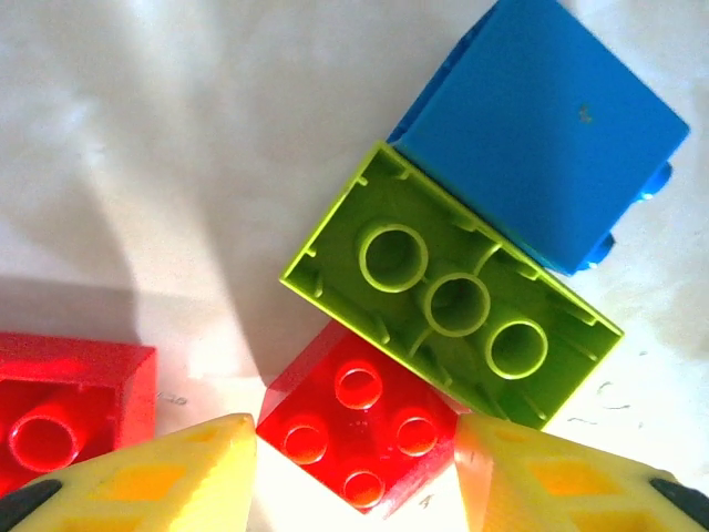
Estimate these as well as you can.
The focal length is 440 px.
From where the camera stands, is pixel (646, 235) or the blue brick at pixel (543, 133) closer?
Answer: the blue brick at pixel (543, 133)
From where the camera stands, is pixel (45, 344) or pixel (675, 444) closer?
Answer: pixel (45, 344)
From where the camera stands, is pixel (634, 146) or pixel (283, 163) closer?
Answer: pixel (634, 146)
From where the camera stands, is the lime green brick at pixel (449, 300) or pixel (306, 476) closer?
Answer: the lime green brick at pixel (449, 300)
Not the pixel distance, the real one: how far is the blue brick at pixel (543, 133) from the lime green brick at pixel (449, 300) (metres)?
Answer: 0.036 metres
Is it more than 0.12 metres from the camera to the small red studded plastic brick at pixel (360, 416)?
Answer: no
